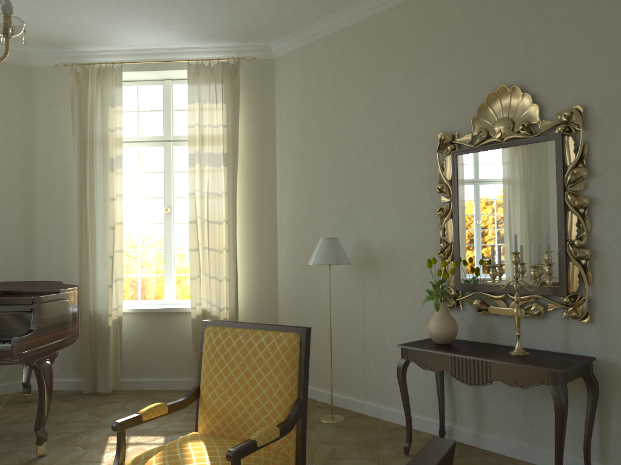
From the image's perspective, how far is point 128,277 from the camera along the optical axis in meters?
6.05

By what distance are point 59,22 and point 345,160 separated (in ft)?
9.68

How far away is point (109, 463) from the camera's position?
12.2 feet

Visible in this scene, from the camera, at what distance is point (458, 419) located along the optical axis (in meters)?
4.04

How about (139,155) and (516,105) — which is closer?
(516,105)

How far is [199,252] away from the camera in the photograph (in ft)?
18.4

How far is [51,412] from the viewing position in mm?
4916

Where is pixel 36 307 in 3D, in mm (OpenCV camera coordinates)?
(-1919, 524, 3760)

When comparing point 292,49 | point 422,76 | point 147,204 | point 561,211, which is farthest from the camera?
point 147,204

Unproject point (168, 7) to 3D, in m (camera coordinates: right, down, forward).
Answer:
(-1.25, -1.98, 4.72)

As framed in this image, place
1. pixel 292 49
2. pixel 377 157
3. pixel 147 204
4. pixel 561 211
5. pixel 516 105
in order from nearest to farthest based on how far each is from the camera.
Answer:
1. pixel 561 211
2. pixel 516 105
3. pixel 377 157
4. pixel 292 49
5. pixel 147 204

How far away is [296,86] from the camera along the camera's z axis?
545 cm

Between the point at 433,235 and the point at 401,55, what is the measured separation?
1528mm

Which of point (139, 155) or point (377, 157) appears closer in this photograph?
point (377, 157)

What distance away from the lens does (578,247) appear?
3343mm

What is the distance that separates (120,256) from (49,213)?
0.99 meters

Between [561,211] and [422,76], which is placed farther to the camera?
[422,76]

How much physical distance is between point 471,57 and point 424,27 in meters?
0.54

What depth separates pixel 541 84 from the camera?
3587mm

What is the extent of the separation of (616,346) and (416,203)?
5.70ft

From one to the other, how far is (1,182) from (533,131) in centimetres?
515

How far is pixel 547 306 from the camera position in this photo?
139 inches

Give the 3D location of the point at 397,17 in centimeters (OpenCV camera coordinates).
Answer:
(73, -180, 449)
